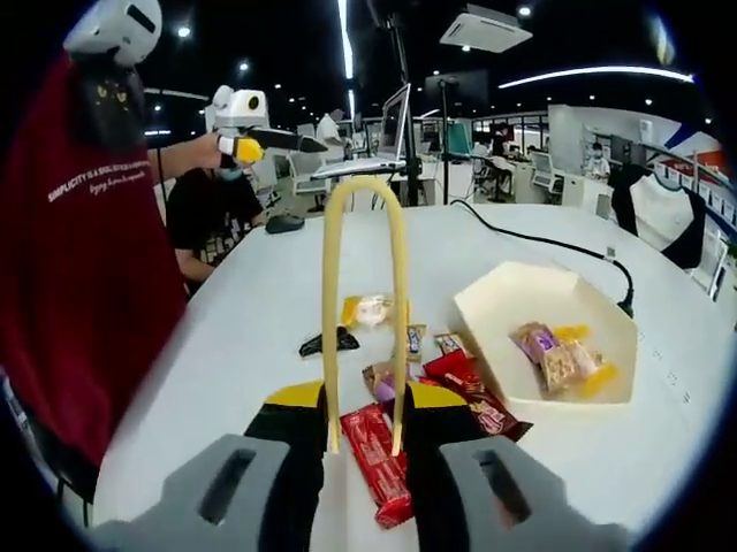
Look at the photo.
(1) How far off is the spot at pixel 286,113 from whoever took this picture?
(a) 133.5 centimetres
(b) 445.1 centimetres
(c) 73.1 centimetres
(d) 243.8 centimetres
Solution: b
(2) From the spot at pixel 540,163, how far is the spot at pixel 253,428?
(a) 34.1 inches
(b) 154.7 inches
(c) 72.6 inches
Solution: b
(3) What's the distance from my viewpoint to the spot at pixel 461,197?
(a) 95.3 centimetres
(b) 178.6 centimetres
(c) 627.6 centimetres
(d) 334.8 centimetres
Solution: b
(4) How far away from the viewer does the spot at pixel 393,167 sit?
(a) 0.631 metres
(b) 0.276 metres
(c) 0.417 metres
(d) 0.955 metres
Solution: a
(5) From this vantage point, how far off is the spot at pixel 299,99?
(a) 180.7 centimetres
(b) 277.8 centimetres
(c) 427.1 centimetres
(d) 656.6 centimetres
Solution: c
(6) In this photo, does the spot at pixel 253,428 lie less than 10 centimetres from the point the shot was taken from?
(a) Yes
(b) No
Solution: a
